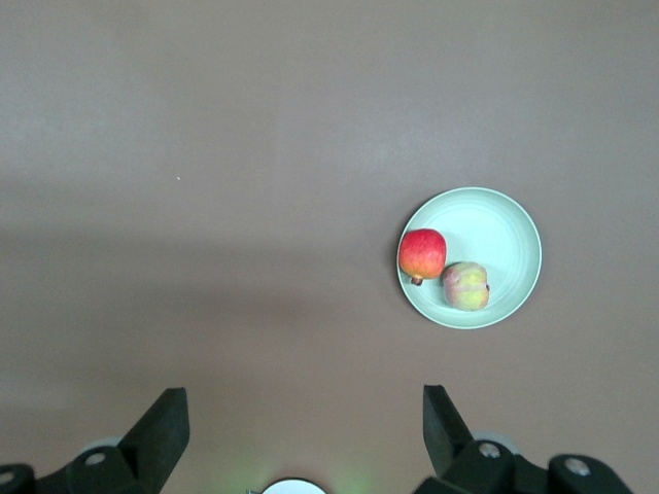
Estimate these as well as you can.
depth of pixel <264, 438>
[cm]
Estimated at 70.8 cm.
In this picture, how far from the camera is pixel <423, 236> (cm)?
Somewhere near 58.2 cm.
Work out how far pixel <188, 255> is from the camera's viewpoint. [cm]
About 66.2 cm.
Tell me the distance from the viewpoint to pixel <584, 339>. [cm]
I'd say 65.4 cm.
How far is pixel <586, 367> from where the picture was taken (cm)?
Its depth is about 66.1 cm.
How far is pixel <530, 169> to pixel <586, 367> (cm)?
It's about 34.7 cm.
